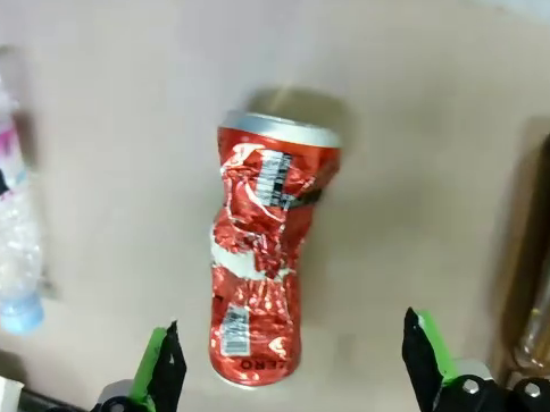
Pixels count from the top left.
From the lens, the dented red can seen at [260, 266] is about 6.7 inches away.
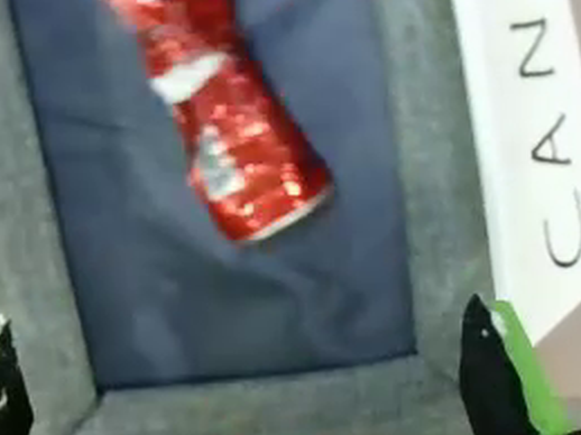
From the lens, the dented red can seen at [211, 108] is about 13.1 inches away.
